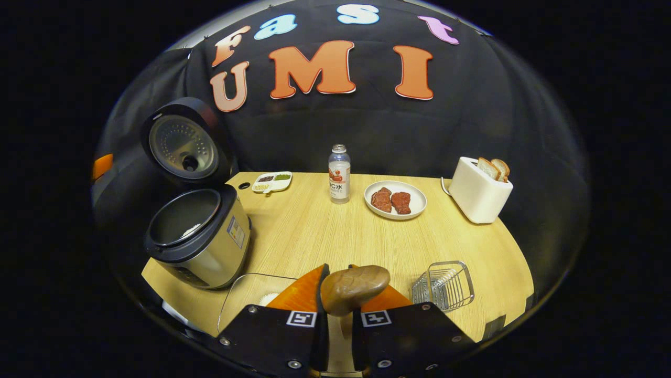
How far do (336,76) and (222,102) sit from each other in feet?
2.034

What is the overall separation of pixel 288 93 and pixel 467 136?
81.9 cm

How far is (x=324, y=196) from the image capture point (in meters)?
0.588

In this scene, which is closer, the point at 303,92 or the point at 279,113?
the point at 303,92

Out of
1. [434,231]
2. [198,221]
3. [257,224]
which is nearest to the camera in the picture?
[198,221]

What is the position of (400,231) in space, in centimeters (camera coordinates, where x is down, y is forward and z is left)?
(11.6, 40.5, -16.6)

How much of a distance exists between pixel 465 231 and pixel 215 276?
61.3cm

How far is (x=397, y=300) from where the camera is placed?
82mm

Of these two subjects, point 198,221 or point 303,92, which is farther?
point 303,92

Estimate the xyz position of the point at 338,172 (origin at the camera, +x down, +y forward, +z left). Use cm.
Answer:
(-6.3, 46.9, -0.3)

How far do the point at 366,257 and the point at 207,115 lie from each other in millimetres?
448

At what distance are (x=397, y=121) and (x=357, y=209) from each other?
434 millimetres

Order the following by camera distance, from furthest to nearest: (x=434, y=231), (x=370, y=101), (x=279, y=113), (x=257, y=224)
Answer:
(x=279, y=113) → (x=370, y=101) → (x=257, y=224) → (x=434, y=231)

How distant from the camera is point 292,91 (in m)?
0.564

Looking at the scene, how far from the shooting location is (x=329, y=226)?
0.446 metres

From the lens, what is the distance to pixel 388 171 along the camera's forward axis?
73.9 centimetres

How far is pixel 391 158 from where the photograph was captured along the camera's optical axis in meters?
0.695

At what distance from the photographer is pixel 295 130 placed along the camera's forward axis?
68.8cm

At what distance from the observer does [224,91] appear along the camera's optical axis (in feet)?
1.836

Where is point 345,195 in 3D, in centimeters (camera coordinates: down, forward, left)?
(1.0, 52.1, -2.6)

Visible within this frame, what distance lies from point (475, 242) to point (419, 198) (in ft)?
0.847

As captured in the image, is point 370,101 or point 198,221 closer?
point 198,221

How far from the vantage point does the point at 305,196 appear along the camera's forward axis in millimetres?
591
